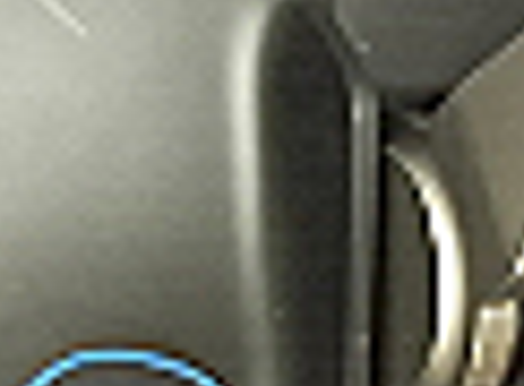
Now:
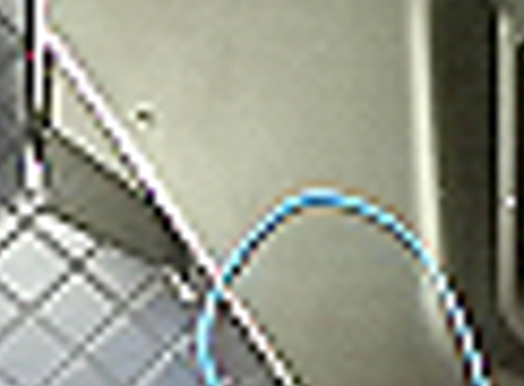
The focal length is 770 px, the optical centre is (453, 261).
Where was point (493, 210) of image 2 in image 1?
[341, 353]
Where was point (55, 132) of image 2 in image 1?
out of view
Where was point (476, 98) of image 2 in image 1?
[321, 205]
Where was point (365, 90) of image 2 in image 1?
[165, 186]
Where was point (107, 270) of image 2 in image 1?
out of view
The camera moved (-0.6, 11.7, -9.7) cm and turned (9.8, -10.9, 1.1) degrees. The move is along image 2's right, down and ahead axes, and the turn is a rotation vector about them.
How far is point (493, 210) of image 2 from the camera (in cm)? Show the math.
Match in image 1: (341, 353)
Lens distortion: small
Without the rotation = (341, 353) rotated by (-9.8, 10.9, -1.1) degrees = (490, 490)
Shift in y = 490 − 210 = 280 px
Pixels from centre = 490 − 261 = 229 px
Depth = (focal length × move down − pixels from centre × move ahead) / shift = (770 × 11.7 − 229 × (-9.7)) / 280 = (9009 − (-2221.3)) / 280 = 11230.3 / 280 = 40.1 cm
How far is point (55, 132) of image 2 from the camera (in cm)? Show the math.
Match in image 1: out of view, so can't triangulate
Depth by eye ≈ 38.8 cm
